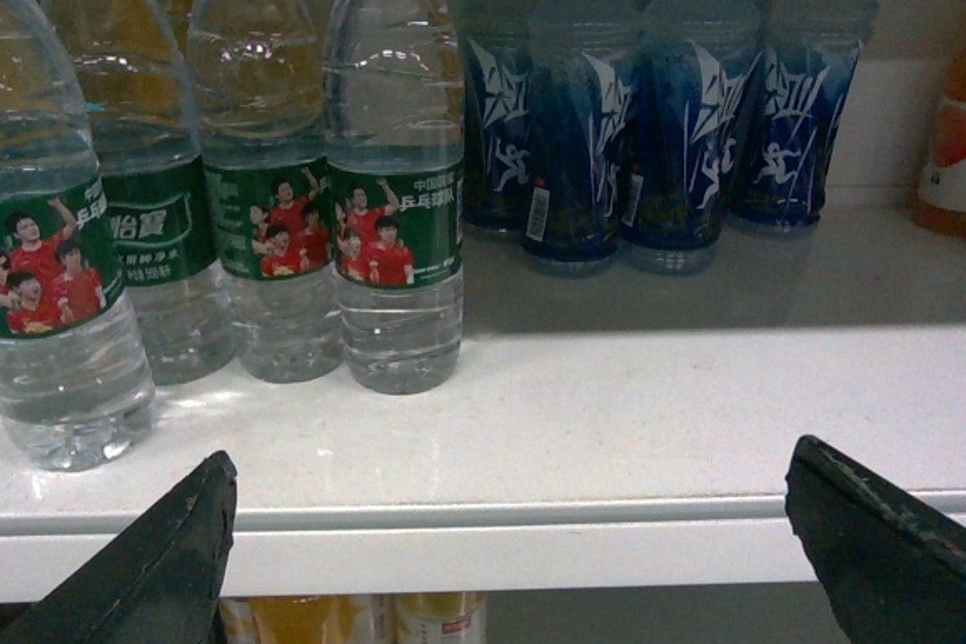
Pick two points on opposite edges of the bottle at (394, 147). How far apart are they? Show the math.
True size ≈ 5.9 cm
Endpoints: (327, 147), (462, 147)
Size in pixels = 462 − 327 = 135 px
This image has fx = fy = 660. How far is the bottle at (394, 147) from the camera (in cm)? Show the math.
Depth = focal length × true size / size in pixels = 660 × 5.9 / 135 = 28.8 cm
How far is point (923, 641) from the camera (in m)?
0.075
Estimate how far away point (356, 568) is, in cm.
27.5
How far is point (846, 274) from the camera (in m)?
0.461
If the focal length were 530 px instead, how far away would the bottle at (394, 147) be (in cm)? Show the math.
Depth = focal length × true size / size in pixels = 530 × 5.9 / 135 = 23.2 cm
